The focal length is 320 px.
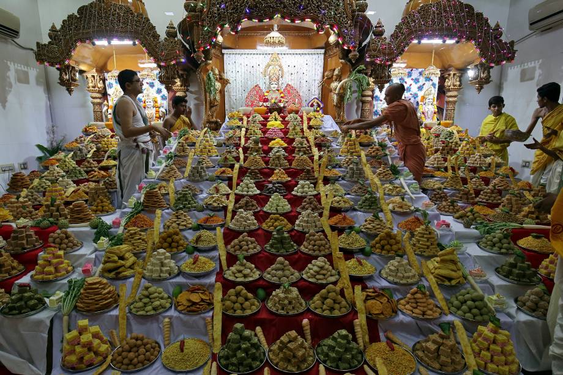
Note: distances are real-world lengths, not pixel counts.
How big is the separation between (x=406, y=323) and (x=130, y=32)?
7853 millimetres

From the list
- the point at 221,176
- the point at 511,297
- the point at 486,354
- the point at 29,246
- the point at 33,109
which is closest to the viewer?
the point at 486,354

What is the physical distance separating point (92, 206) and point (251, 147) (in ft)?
7.96

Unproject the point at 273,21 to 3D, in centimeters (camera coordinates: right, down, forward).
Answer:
(-23, -471, 907)

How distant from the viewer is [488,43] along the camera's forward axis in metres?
7.05

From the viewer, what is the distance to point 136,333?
2.53 meters

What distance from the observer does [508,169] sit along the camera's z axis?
5695 millimetres

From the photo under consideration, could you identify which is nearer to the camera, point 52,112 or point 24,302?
point 24,302

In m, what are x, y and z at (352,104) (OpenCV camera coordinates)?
(1.71, -1.99, 7.65)

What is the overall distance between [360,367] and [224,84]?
7.58 meters

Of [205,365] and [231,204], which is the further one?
[231,204]

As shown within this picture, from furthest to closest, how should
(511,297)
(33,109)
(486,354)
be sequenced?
(33,109) → (511,297) → (486,354)

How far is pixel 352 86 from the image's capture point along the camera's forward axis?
7.12m

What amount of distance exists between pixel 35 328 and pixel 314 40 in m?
9.20

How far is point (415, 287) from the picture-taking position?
2.86 metres

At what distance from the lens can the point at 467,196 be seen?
183 inches

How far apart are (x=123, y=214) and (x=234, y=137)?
2522 mm

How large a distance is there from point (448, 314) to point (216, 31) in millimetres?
6362

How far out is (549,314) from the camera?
241 cm

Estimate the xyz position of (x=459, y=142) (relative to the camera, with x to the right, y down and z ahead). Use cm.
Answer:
(388, -99, 695)

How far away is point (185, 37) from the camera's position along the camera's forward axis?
24.6ft

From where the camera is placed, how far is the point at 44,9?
8.66 metres
